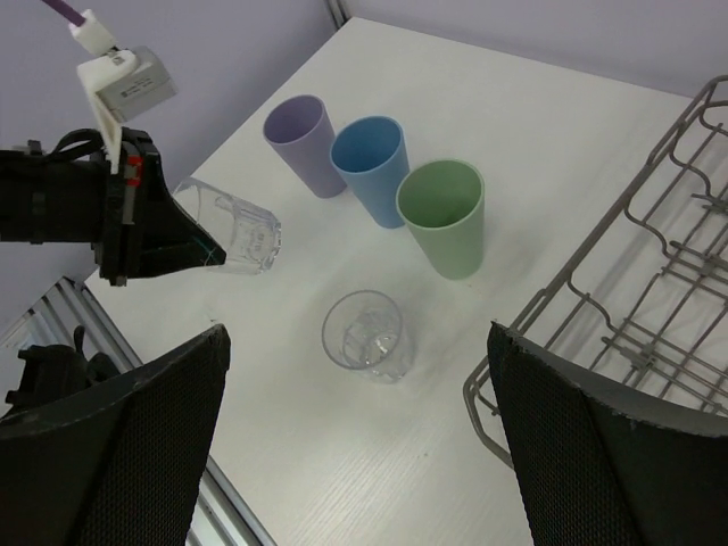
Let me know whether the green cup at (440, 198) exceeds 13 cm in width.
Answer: Nope.
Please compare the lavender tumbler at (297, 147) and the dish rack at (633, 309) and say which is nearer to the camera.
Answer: dish rack
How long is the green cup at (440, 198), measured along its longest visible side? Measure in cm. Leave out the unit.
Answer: 12.8
